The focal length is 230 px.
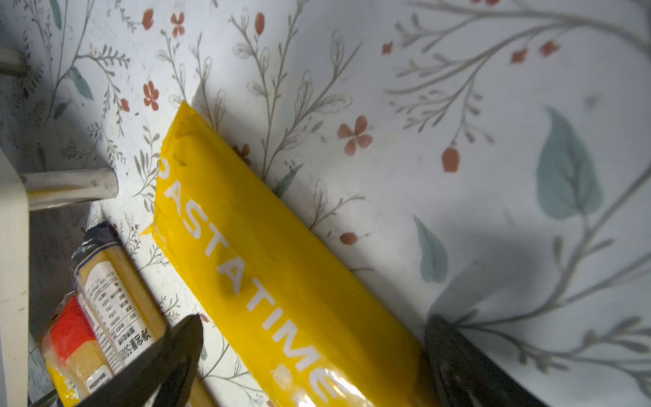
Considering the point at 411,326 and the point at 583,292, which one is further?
the point at 411,326

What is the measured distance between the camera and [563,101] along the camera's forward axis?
0.065m

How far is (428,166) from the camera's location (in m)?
0.083

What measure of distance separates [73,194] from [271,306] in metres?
0.174

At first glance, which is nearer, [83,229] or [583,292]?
[583,292]

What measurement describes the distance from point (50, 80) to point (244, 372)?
0.931 ft

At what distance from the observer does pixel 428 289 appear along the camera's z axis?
0.092 metres

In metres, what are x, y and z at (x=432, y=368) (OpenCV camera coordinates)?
(0.047, 0.063, 0.089)

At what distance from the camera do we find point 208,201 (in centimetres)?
10.4

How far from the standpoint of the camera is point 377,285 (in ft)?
0.332

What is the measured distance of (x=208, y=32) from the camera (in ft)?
0.374

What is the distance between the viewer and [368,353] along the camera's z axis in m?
0.086

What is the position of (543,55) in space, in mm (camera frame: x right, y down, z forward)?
(65, -38, 65)

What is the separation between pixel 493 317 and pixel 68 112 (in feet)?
1.048

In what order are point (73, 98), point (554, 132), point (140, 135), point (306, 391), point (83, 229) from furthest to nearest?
point (83, 229) > point (73, 98) > point (140, 135) > point (306, 391) > point (554, 132)

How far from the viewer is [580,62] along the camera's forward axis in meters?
0.062

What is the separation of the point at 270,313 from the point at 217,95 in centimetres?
10.3

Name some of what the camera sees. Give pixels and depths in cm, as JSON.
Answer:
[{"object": "blue-ended bag", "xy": [105, 282], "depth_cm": 18.3}, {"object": "yellow PASTATIME bag", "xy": [282, 282], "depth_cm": 9.4}, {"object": "red-ended bag", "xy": [66, 334], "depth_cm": 23.2}, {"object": "floral mat", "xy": [494, 105], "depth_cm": 7.1}]
